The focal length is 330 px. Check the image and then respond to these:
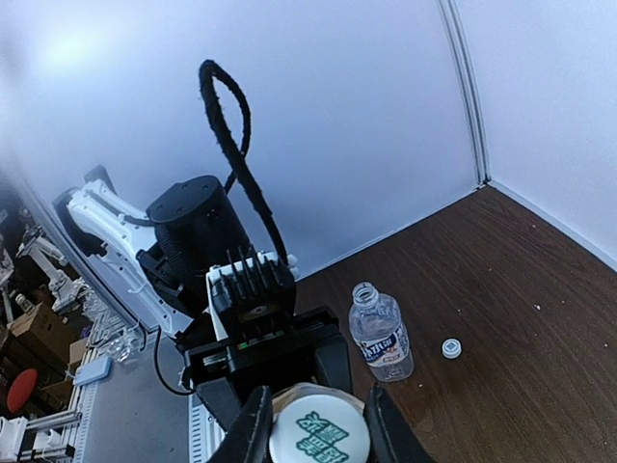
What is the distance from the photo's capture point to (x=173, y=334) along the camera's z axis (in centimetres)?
49.5

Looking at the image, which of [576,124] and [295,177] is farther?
[295,177]

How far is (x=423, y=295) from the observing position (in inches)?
22.67

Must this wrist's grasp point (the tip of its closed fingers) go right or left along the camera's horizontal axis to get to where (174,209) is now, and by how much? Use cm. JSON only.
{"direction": "left", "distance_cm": 9.8}

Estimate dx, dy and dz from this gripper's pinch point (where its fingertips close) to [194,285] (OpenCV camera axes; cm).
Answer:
(-9.5, -1.0, 15.1)

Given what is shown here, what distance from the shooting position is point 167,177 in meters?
0.617

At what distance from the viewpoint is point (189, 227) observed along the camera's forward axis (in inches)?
8.05

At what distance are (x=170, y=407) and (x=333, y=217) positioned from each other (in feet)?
1.810

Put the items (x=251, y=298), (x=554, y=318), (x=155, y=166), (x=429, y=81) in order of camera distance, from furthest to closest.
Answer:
1. (x=429, y=81)
2. (x=155, y=166)
3. (x=554, y=318)
4. (x=251, y=298)

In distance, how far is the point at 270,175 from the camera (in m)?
0.668

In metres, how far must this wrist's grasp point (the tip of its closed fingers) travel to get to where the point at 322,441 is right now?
0.019

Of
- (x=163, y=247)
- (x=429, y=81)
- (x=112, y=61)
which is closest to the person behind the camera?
(x=163, y=247)

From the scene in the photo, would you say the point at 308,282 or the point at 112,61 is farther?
the point at 308,282

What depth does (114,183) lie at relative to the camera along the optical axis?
59.1 cm

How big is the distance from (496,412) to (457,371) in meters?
0.092

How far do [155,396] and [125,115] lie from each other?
0.588 m

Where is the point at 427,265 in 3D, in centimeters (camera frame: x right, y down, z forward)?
(23.0, 7.3, 62.9)

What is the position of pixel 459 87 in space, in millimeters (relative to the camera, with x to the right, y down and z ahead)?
(348, -338, 676)

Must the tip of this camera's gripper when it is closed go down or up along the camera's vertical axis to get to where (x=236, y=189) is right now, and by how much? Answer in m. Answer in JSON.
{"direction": "up", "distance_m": 0.136}

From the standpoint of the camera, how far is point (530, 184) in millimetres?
623

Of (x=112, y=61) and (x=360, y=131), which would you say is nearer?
(x=112, y=61)

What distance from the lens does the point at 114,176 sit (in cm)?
58.4

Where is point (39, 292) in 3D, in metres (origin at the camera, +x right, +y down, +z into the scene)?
(-2.557, 0.589, 2.267)

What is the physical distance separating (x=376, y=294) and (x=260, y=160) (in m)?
0.389

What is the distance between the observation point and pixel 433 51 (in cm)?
62.3

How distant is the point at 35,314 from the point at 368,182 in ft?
9.390

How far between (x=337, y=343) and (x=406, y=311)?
417mm
